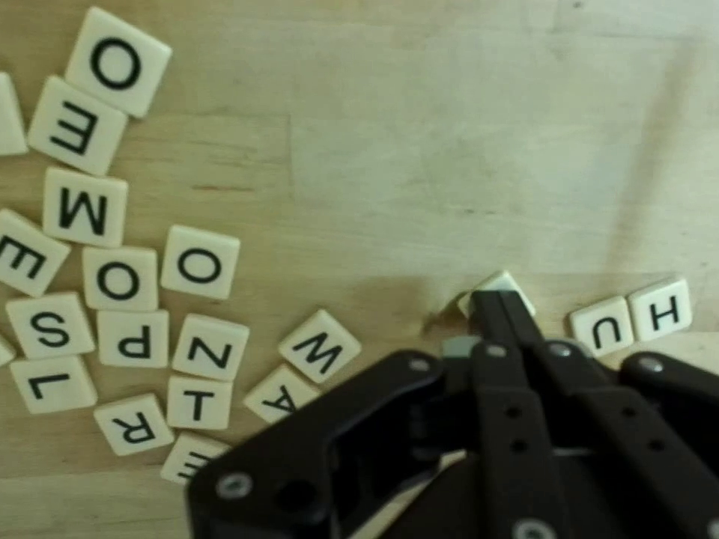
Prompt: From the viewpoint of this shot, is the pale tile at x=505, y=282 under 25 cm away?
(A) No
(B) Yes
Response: B

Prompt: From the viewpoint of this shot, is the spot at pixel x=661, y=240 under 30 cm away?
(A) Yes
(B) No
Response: A

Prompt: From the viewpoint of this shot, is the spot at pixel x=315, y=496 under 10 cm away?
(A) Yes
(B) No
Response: A

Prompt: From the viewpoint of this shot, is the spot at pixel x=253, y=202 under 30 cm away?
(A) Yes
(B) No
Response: A

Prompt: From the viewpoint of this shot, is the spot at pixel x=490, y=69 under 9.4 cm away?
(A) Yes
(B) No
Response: B

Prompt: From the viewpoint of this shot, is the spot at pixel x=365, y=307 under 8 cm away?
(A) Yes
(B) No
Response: B

